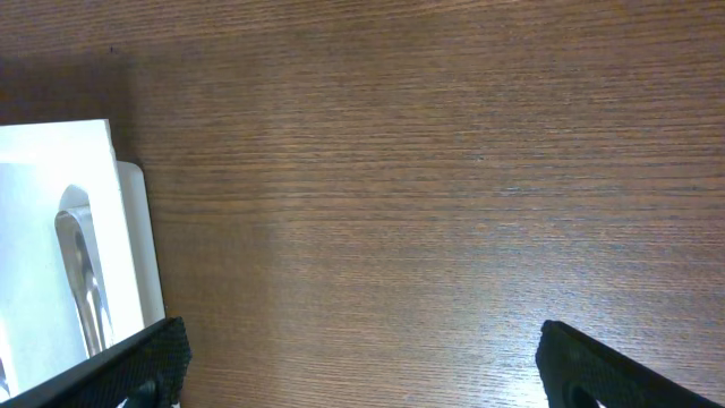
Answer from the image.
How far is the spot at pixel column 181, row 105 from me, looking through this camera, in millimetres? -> 210mm
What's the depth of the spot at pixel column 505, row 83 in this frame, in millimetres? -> 178mm
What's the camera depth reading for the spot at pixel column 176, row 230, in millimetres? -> 225mm
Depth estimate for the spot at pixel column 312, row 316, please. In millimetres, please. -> 219mm
